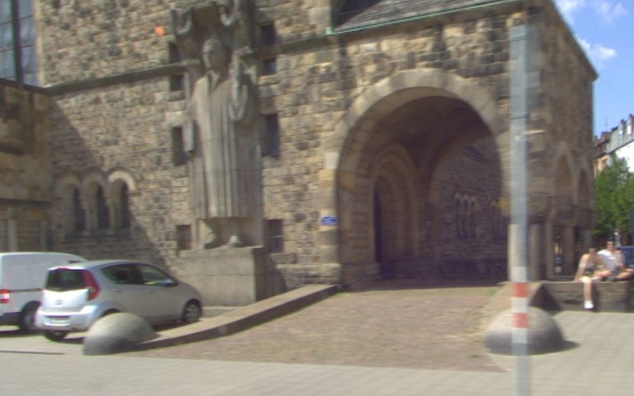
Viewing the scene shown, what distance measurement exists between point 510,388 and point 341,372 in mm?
2492

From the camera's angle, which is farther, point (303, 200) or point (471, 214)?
point (471, 214)

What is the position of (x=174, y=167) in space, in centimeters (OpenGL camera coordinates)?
(-401, 78, -2006)

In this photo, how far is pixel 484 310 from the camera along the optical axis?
1294cm

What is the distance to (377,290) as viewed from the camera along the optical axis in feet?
57.9

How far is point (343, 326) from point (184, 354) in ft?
10.2

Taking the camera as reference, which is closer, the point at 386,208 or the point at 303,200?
the point at 303,200

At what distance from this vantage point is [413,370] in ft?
28.4

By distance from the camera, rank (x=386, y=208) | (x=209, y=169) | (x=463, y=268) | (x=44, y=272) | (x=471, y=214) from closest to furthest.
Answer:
(x=44, y=272), (x=209, y=169), (x=386, y=208), (x=463, y=268), (x=471, y=214)

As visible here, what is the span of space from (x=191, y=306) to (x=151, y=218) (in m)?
5.38

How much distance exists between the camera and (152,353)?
11729mm

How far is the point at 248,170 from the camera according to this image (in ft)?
60.5

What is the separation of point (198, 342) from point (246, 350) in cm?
165

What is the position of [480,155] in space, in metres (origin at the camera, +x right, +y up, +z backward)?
(8.19, 2.09, -32.70)

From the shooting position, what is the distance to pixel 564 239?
17.0 m

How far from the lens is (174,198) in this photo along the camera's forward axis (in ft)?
65.7

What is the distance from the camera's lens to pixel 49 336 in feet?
47.1

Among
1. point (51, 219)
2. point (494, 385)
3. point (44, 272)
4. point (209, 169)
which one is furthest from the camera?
point (51, 219)

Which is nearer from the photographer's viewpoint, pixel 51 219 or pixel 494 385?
pixel 494 385

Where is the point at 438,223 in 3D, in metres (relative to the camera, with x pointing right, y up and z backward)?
(4.24, -0.80, -22.63)

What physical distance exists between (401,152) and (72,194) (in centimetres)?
1061

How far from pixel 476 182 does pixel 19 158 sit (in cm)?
1906

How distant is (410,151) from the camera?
2069 centimetres
